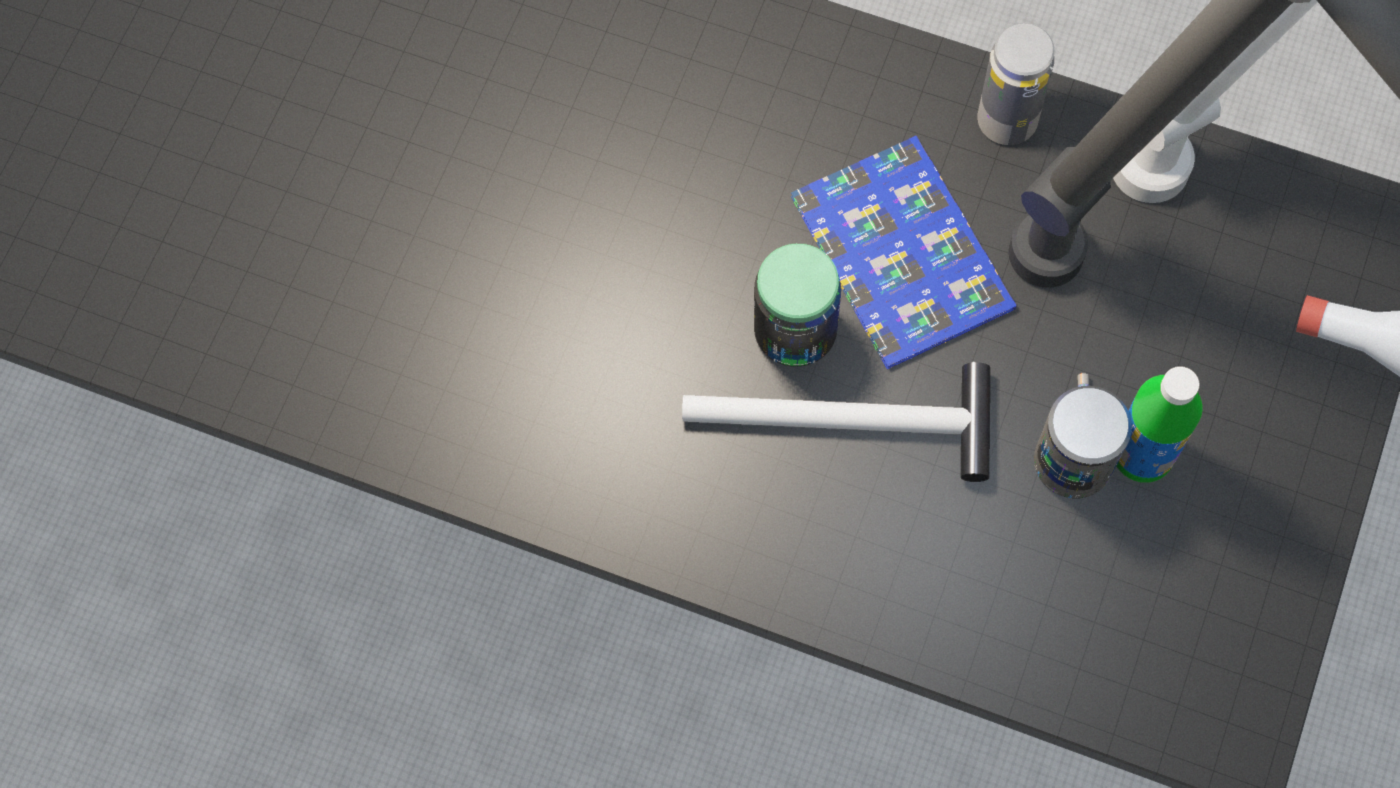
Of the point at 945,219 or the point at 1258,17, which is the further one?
the point at 945,219

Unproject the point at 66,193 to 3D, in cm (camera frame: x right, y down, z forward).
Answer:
(-63.0, -20.0, 210.6)

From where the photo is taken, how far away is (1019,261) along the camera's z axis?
2024 mm

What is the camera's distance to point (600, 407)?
2.02m

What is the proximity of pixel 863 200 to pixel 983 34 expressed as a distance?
116.9 centimetres

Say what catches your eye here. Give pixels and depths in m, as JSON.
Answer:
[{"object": "bottle", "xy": [1161, 424], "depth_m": 1.847}, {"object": "hammer", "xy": [870, 417], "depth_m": 1.979}]

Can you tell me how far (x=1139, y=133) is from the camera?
5.613 ft

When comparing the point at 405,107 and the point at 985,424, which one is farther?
the point at 405,107

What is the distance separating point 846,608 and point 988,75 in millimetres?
524

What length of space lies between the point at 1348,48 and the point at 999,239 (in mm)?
1313

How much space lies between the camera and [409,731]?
9.228 ft

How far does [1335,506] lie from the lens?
1965mm

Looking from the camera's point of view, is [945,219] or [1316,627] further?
[945,219]

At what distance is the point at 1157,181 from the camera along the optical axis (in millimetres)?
2045

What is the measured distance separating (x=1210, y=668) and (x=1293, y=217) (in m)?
0.46

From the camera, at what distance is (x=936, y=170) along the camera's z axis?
2.08 metres

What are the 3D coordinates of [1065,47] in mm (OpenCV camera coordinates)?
(544, -515, 3147)

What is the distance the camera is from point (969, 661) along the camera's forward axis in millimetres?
1921
